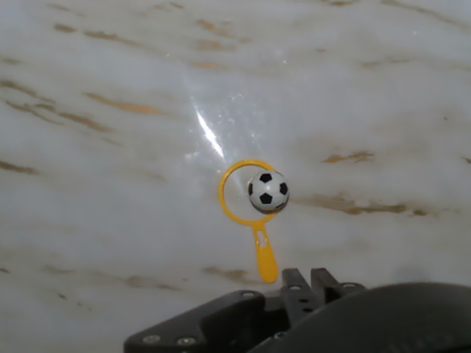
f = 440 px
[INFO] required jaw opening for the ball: 3.3 centimeters
